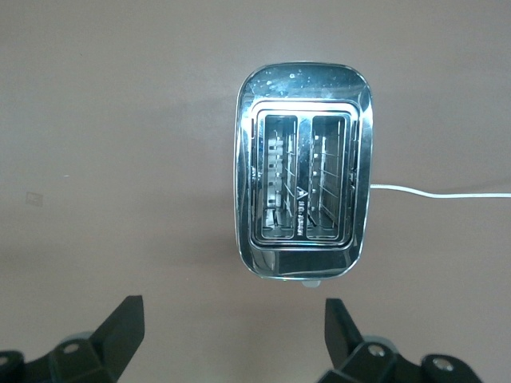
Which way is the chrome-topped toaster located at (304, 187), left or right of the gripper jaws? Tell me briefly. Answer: The answer is right.
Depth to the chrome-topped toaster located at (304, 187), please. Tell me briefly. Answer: Maybe 13.8 inches.
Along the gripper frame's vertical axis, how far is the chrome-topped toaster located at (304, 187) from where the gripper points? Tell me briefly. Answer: Just 1.7 inches up.
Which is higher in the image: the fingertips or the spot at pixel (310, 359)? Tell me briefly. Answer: In the image, the fingertips appear higher than the spot at pixel (310, 359).
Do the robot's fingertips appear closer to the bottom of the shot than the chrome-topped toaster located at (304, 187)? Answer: Yes.
